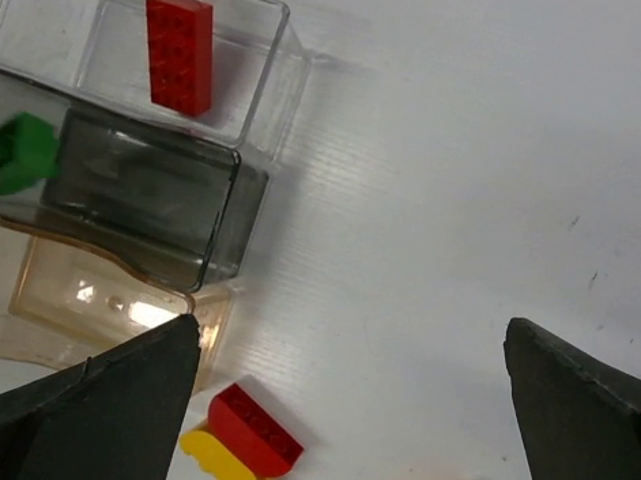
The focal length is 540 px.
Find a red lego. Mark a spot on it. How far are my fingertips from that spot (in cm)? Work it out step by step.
Where the fingertips would meet: pixel (349, 329), depth ~ 14.9 cm
Red lego: pixel (177, 19), depth ~ 29.7 cm
Forward = object depth - fingertip depth = 29.7 - 14.9 = 14.8 cm
Right of the fingertips ~ -10.2 cm
Down from the fingertips ~ -15.4 cm
Total distance = sqrt(forward**2 + right**2 + down**2) = sqrt(14.8**2 + (-10.2)**2 + (-15.4)**2) = 23.7 cm
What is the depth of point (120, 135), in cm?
35.5
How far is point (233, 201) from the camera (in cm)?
29.0
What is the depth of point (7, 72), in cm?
29.5
